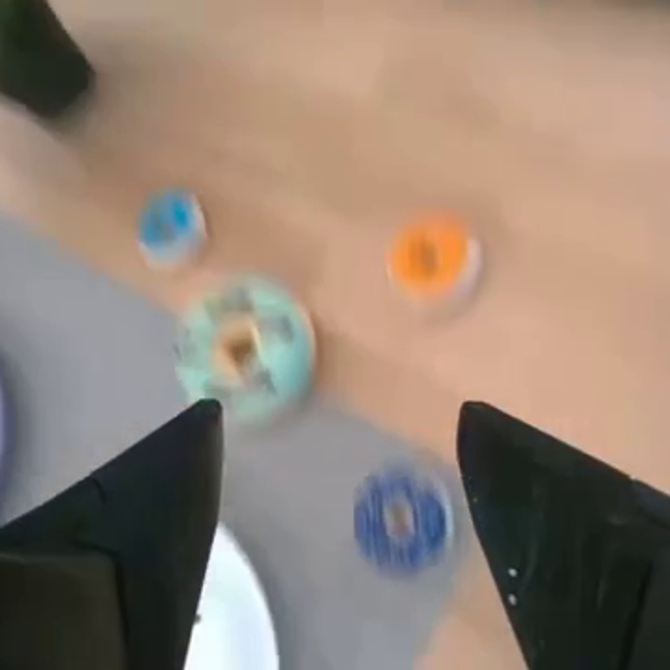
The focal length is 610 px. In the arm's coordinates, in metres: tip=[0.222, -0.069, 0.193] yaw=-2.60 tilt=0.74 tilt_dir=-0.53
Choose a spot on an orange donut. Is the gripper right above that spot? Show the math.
Orange donut: at (430, 259)
Where the gripper would land: (485, 482)
Gap right in the image ≈ -0.018 m
Gap up in the image ≈ 0.115 m
Image right, in the arm's axes = (cos(yaw), sin(yaw)) = (cos(-2.60), sin(-2.60)) = (-0.857, -0.516)
Image up, in the arm's axes = (-sin(yaw), cos(yaw)) = (0.516, -0.857)
Move = gap right × image right + gap up × image up = -0.018 × (-0.857, -0.516) + 0.115 × (0.516, -0.857) = (0.075, -0.089) m
Target = tip + move = (0.222, -0.069) + (0.075, -0.089) = (0.297, -0.158) m
Length of the move = √(0.075² + (-0.089)²) = 0.116 m
Lined up (within 0.02 m)? 0.116 ≥ 0.02, so no
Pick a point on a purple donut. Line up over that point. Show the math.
Purple donut: at (402, 518)
Where the gripper would land: (485, 482)
Gap right in the image ≈ -0.040 m
Gap up in the image ≈ -0.017 m
Image right, in the arm's axes = (cos(yaw), sin(yaw)) = (cos(-2.60), sin(-2.60)) = (-0.857, -0.516)
Image up, in the arm's axes = (-sin(yaw), cos(yaw)) = (0.516, -0.857)
Move = gap right × image right + gap up × image up = -0.040 × (-0.857, -0.516) + (-0.017) × (0.516, -0.857) = (0.026, 0.035) m
Target = tip + move = (0.222, -0.069) + (0.026, 0.035) = (0.248, -0.034) m
Length of the move = √(0.026² + 0.035²) = 0.044 m
Lined up to begin with (within 0.02 m)? 0.044 ≥ 0.02, so no
